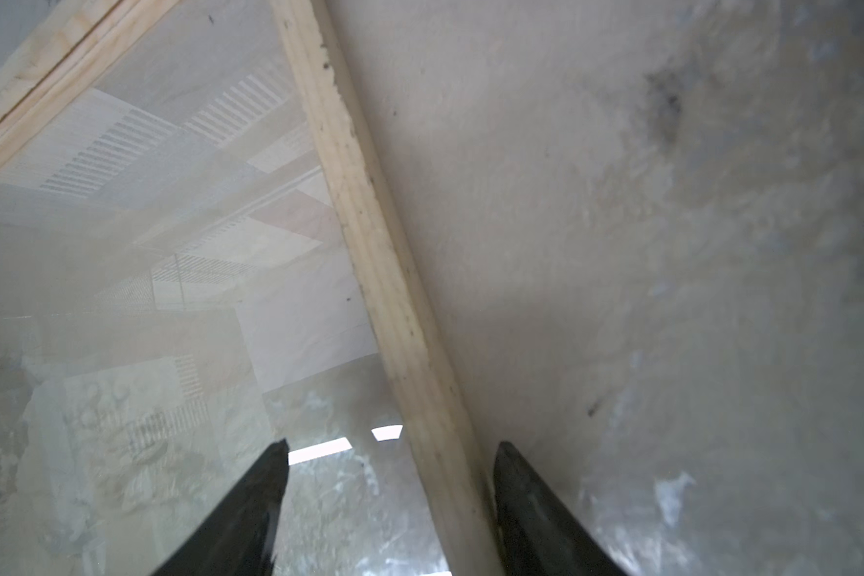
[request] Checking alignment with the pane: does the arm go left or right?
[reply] left
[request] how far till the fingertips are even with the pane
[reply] ~71 millimeters
